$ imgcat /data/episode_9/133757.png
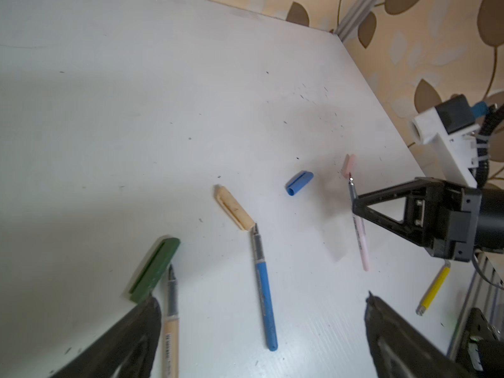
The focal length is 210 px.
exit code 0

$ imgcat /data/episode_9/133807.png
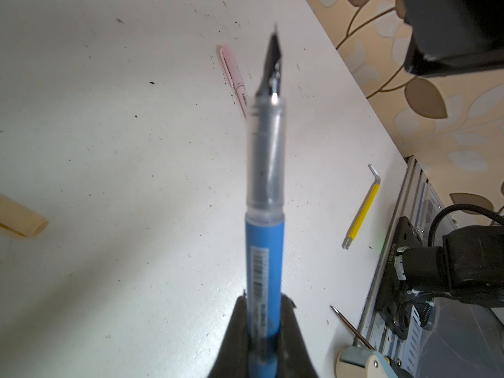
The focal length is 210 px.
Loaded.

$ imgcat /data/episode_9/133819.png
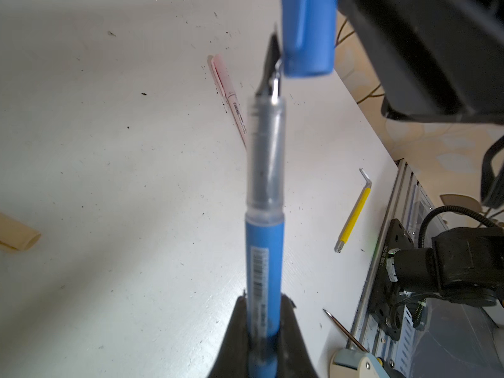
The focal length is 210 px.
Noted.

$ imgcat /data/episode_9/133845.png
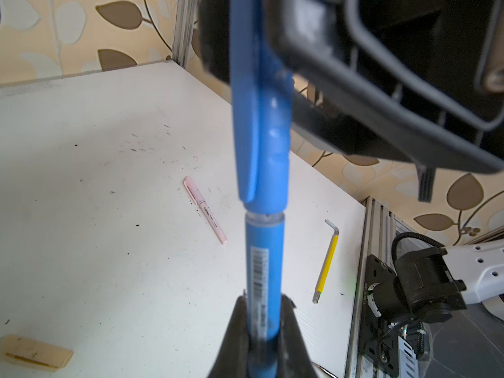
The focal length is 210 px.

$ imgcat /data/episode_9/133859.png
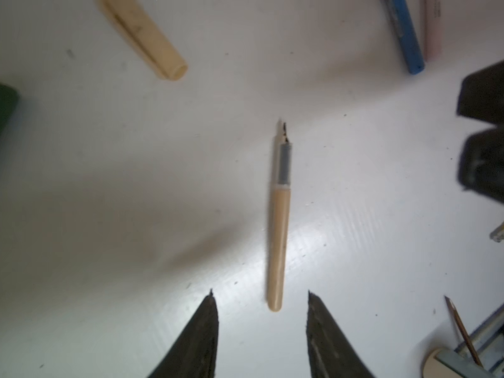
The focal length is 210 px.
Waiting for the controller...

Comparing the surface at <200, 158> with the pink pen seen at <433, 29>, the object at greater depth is the pink pen seen at <433, 29>.
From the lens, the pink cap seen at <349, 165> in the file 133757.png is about 395 mm away.
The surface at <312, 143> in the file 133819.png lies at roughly 349 mm from the camera.
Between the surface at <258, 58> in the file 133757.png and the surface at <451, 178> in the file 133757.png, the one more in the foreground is the surface at <451, 178> in the file 133757.png.
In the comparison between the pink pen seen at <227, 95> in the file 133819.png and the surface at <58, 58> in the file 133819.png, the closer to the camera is the surface at <58, 58> in the file 133819.png.
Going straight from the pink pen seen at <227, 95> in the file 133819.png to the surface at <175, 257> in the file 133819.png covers 199 mm.
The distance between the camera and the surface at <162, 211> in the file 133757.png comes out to 224 mm.
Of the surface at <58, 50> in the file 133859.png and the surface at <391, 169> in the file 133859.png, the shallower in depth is the surface at <58, 50> in the file 133859.png.
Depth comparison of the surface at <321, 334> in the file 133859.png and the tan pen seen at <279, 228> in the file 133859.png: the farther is the tan pen seen at <279, 228> in the file 133859.png.
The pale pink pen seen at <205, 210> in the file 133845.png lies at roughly 374 mm from the camera.
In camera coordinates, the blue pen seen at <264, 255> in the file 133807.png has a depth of 61 mm.
